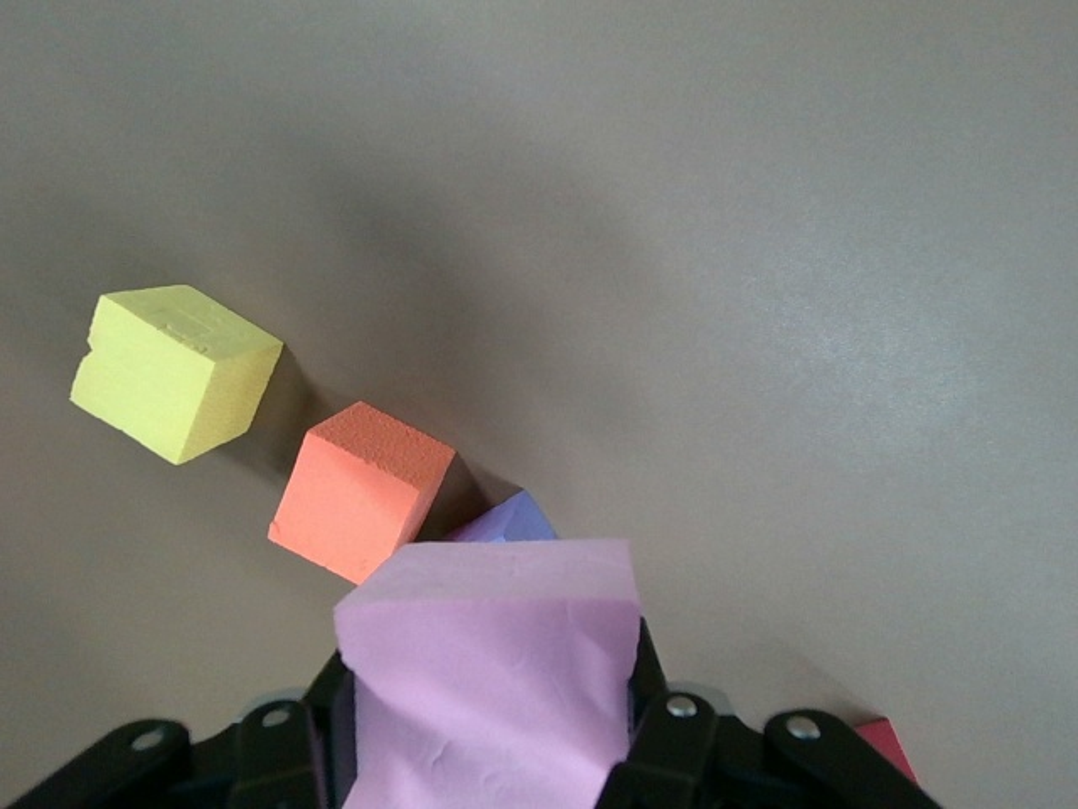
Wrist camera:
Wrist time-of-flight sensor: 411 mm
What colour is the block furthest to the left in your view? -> The leftmost block is yellow.
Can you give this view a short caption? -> Gripper holding one of several coloured blocks
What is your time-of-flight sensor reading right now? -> It reads 411 mm
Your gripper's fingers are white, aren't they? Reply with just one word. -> Black
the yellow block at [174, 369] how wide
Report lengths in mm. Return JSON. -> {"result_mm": 87}
